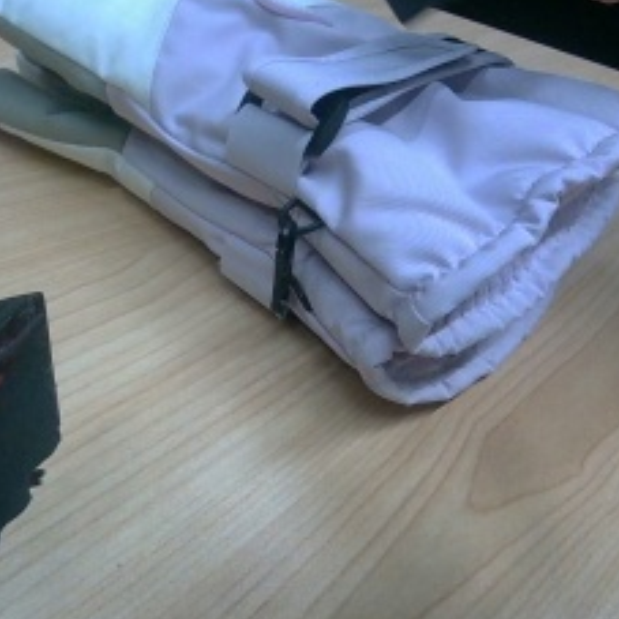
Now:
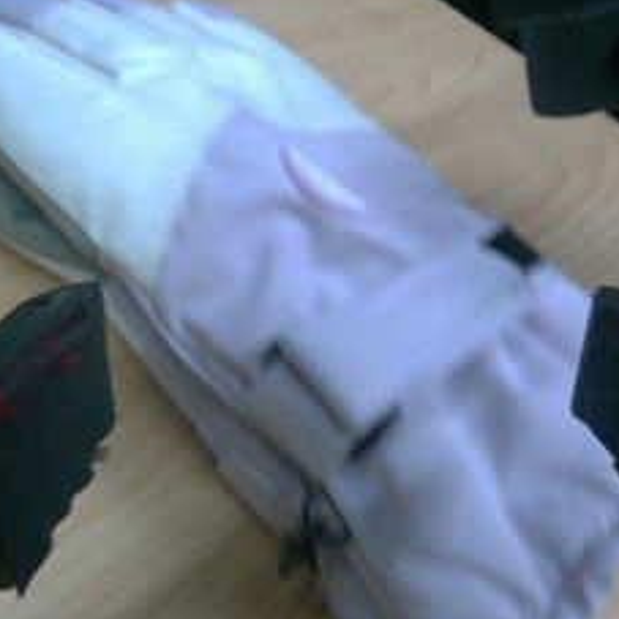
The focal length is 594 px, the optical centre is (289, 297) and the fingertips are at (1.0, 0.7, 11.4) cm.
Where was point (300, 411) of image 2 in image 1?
[266, 132]
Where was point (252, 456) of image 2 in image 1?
[244, 234]
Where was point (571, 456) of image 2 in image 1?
[517, 136]
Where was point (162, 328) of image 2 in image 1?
[162, 132]
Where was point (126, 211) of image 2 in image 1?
[124, 43]
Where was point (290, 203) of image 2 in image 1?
[258, 21]
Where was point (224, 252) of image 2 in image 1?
[207, 60]
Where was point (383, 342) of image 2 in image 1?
[332, 66]
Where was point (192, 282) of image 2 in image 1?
[181, 85]
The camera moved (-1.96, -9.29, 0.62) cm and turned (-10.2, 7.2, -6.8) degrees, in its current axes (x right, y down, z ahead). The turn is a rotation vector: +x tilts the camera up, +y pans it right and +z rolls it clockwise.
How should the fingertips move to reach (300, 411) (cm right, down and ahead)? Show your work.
Match in image 1: (266, 132)
Lens distortion: small
Without the rotation = (266, 132) rotated by (10.2, -7.2, 6.8) degrees = (214, 2)
Parallax in y = 2 - 411 = -409 px
Pixels from centre = 2 - 297 = -295 px
Depth = (focal length · move down - pixels from centre · move ahead) / parallax = (594 · (-9.29) - (-295) · 0.62) / (-409) = (-5518.26 - (-182.9)) / (-409) = -5335.36 / (-409) = 13.0 cm
Right of the camera = (x - centre x) · depth / focal length = (300 - 289) · 13.0 / 594 = 0.2 cm
Down from the camera = (y - centre y) · depth / focal length = (411 - 297) · 13.0 / 594 = 2.5 cm
Offset = (right, down, depth) - fingertips = (0.2, 2.5, 13.0) - (1.0, 0.7, 11.4) = (-0.8, 1.8, 1.6) cm
If I closed now, would that point be between the fingertips? no
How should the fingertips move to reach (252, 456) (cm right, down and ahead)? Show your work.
Match in image 1: (244, 234)
Lens distortion: small
Without the rotation = (244, 234) rotated by (10.2, -7.2, 6.8) degrees = (179, 112)
Parallax in y = 112 - 456 = -344 px
Pixels from centre = 112 - 297 = -185 px
Depth = (focal length · move down - pixels from centre · move ahead) / parallax = (594 · (-9.29) - (-185) · 0.62) / (-344) = (-5518.26 - (-114.7)) / (-344) = -5403.56 / (-344) = 15.7 cm
Right of the camera = (x - centre x) · depth / focal length = (252 - 289) · 15.7 / 594 = -1.0 cm
Down from the camera = (y - centre y) · depth / focal length = (456 - 297) · 15.7 / 594 = 4.2 cm
Offset = (right, down, depth) - fingertips = (-1.0, 4.2, 15.7) - (1.0, 0.7, 11.4) = (-2.0, 3.5, 4.3) cm
If I closed now, would that point be between the fingertips? no
